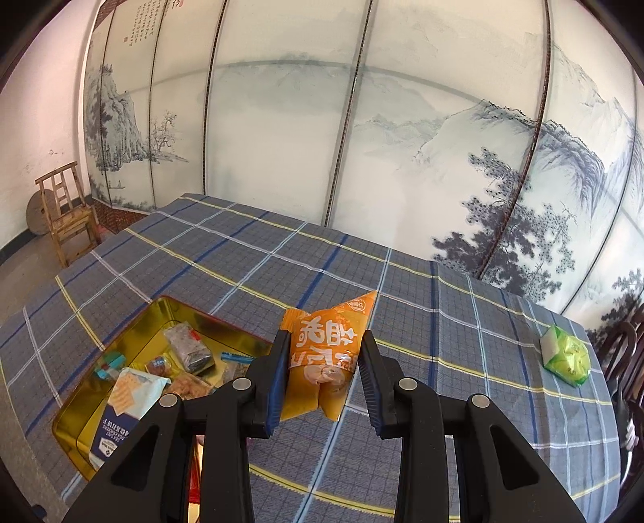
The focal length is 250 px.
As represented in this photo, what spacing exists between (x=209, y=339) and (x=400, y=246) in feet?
1.922

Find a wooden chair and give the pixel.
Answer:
(69, 213)

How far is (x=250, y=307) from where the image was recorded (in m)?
0.347

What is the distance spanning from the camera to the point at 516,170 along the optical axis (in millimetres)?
458

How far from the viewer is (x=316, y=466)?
0.618 ft

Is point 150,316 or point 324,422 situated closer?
point 324,422

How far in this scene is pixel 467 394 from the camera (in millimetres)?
271

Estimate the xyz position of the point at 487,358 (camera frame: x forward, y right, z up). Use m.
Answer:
(0.327, 0.272, -0.142)

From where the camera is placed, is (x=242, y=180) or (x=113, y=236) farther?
(x=242, y=180)

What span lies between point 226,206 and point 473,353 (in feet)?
2.128

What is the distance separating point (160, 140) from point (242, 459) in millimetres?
1248

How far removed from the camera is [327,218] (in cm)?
74.2

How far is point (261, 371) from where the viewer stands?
85 mm

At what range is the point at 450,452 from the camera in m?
0.203

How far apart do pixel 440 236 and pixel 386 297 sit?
348 mm

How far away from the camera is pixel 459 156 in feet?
1.673

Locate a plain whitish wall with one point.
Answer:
(36, 132)

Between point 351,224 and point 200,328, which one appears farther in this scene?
point 351,224

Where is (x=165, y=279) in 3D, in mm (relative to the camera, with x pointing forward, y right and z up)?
(355, -265, -10)

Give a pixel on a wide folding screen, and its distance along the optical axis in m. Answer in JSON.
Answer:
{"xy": [362, 132], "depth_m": 0.573}
